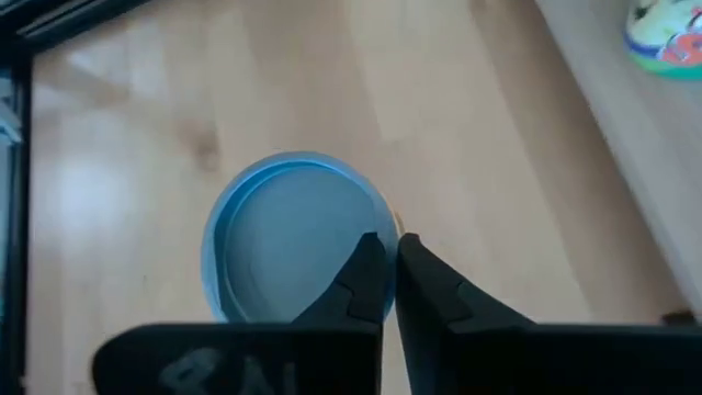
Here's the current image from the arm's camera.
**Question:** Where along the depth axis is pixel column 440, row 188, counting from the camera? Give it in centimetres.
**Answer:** Around 25.8 centimetres.

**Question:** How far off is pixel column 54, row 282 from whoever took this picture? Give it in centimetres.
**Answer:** Around 34.5 centimetres.

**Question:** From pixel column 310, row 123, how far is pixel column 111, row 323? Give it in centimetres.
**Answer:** Around 25.3 centimetres.

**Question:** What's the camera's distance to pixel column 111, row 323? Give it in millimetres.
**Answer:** Around 315 millimetres.

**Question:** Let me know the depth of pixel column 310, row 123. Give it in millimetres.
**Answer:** Around 300 millimetres.

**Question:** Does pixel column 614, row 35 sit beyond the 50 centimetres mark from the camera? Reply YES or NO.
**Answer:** NO.

